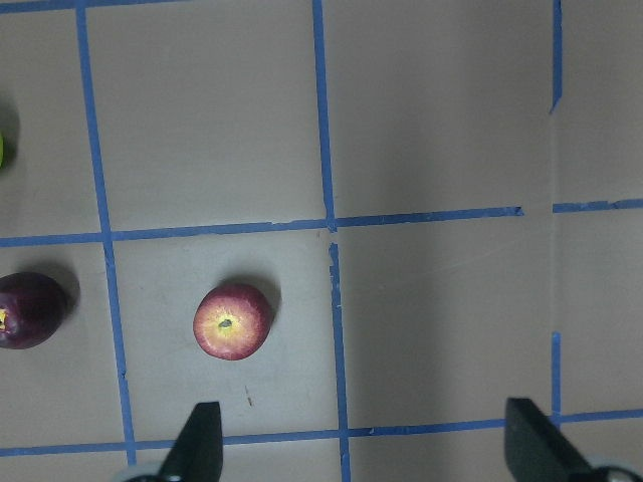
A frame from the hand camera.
the red apple seen at (231,321) offset from fingertips along pointing direction ... 28.4cm
gap fingertips the dark maroon apple seen at (30,308) ... 41.5cm
the red apple seen at (231,321) left/right from fingers ... left: 10.4cm
